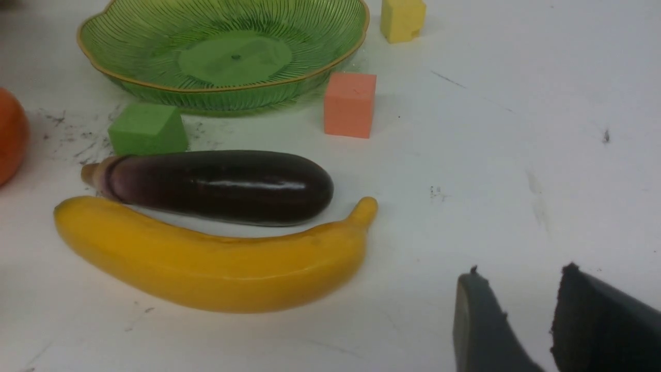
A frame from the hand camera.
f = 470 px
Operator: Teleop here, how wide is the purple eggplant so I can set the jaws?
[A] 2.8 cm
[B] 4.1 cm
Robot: [B]
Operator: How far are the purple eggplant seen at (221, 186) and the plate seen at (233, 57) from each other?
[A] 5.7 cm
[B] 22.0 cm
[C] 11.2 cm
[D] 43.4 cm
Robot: [B]
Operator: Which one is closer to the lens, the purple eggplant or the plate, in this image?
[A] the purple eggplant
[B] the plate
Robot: [A]
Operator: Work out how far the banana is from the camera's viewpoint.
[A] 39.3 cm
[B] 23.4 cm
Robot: [B]
